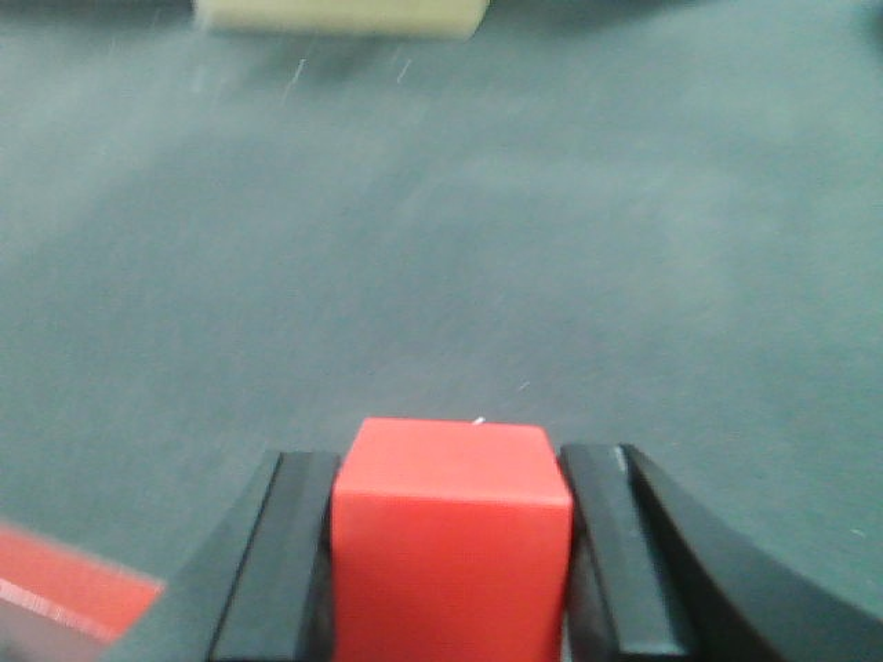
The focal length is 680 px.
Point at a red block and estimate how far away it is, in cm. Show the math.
Location: (451, 513)
Edges: (333, 540), (569, 540)
Apparent size = 569 - 333 = 236 px
Real size ≈ 3.4 cm
Depth = focal length × real size / apparent size = 680 × 3.4 / 236 = 9.8 cm
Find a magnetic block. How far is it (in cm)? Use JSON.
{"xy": [69, 603], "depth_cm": 34.6}
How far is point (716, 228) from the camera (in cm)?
59.7
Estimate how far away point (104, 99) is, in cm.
87.3
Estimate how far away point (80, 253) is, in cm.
60.3
